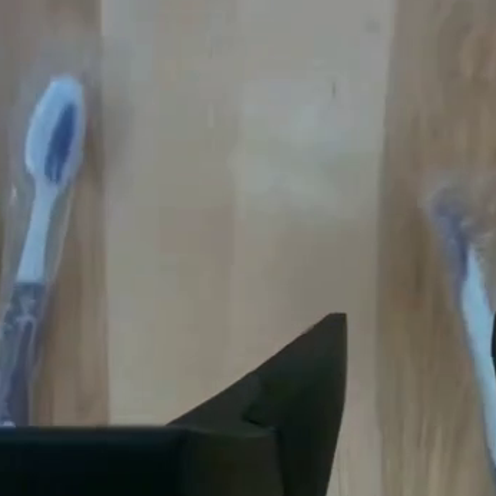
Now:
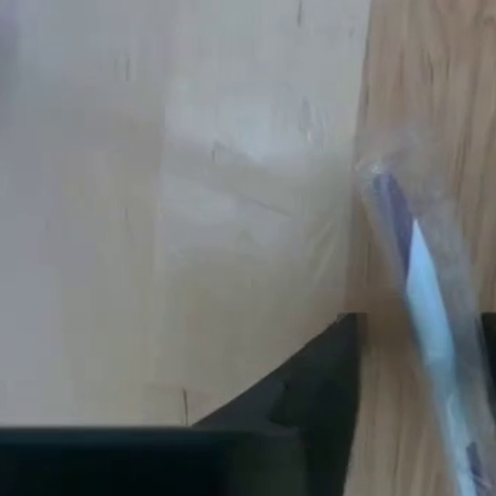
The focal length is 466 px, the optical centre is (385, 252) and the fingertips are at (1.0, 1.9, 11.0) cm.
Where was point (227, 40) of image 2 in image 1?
[281, 110]
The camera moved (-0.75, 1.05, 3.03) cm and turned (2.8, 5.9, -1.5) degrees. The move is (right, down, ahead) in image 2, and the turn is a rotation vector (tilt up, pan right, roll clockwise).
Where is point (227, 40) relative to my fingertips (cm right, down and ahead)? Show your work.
In image 1: (281, 110)
Lens distortion: small
Corrected for the turn = (281, 110) rotated by (-2.8, -5.9, 1.5) degrees = (235, 128)
Parallax in y = 128 - 40 = 88 px
Pixels from centre = 128 - 252 = -124 px
Depth = (focal length * move down - pixels from centre * move ahead) / parallax = (466 * 1.05 - (-124) * 3.03) / 88 = (489.3 - (-375.72)) / 88 = 865.02 / 88 = 9.8 cm
Right of the camera = (x - centre x) * depth / focal length = (227 - 385) * 9.8 / 466 = -3.3 cm
Down from the camera = (y - centre y) * depth / focal length = (40 - 252) * 9.8 / 466 = -4.5 cm
Offset = (right, down, depth) - fingertips = (-3.3, -4.5, 9.8) - (1.0, 1.9, 11.0) = (-4.3, -6.4, -1.2) cm
Between the fingers? no
